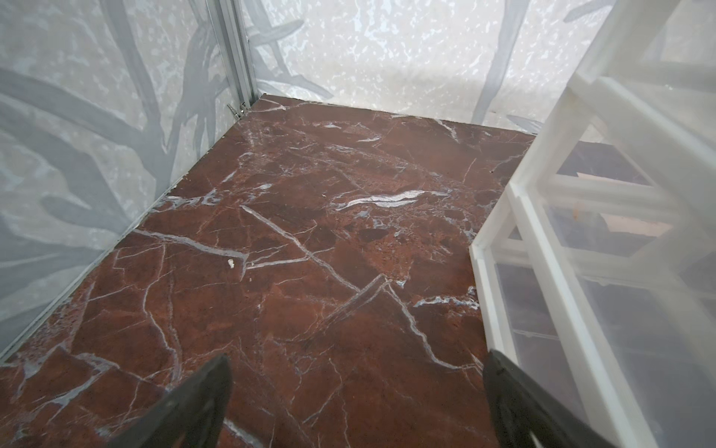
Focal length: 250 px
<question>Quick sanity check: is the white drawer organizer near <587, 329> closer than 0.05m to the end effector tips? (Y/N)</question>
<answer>N.</answer>
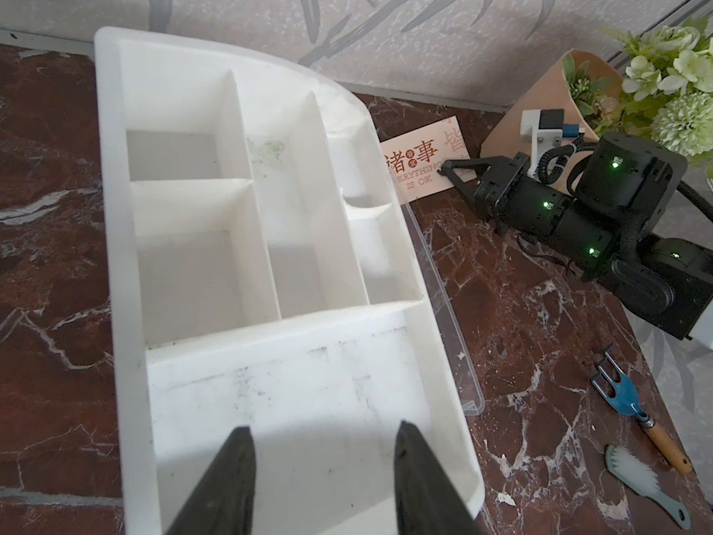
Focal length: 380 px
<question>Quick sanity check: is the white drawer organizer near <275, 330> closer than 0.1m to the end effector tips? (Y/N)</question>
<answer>Y.</answer>
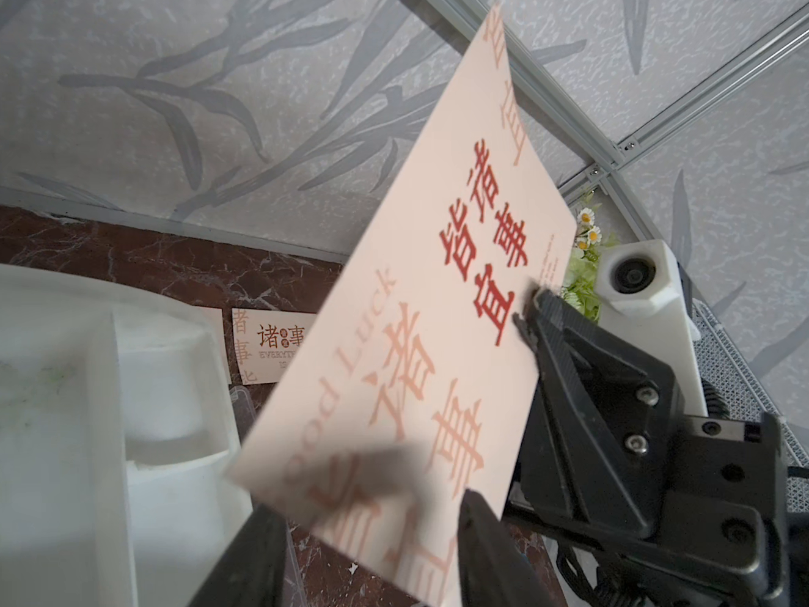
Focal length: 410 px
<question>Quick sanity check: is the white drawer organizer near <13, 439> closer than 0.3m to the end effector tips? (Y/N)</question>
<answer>Y.</answer>
